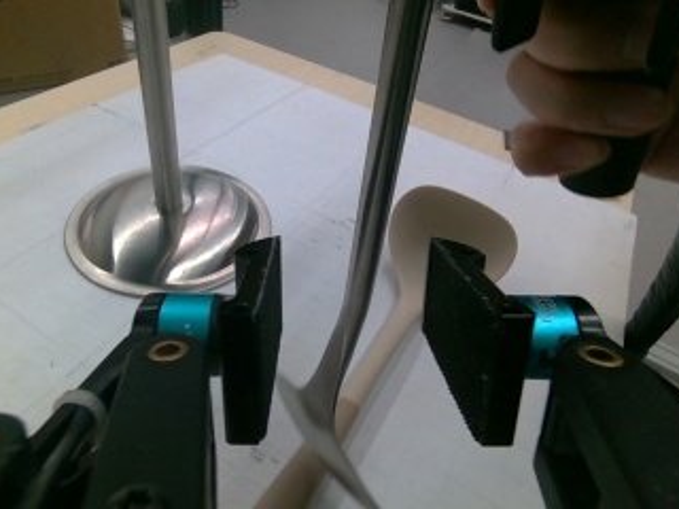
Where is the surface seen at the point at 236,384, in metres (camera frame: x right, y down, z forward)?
(-0.017, 0.022, 0.076)

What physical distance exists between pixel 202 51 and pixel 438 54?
2.431m

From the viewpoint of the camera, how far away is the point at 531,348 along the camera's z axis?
77mm

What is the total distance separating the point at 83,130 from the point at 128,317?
0.230 metres

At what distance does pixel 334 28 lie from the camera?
100.39 inches

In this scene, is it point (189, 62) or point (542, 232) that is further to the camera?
point (189, 62)

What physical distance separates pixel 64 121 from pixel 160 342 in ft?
1.449

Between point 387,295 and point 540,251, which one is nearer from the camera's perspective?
point 387,295

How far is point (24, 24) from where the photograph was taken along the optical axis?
1.486 metres

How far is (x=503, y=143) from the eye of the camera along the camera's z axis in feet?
1.837

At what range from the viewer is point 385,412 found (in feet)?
0.868

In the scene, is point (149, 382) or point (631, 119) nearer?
point (149, 382)

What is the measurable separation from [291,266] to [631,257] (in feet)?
0.972

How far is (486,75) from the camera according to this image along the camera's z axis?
258.6cm

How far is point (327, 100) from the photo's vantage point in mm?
532

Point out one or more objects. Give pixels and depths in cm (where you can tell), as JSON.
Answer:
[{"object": "cream plastic spoon", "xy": [453, 215], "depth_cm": 32.7}, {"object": "metal spatula", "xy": [368, 264]}]

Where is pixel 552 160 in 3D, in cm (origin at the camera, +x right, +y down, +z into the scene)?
(7.2, -3.2, 16.1)

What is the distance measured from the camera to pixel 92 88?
19.26 inches
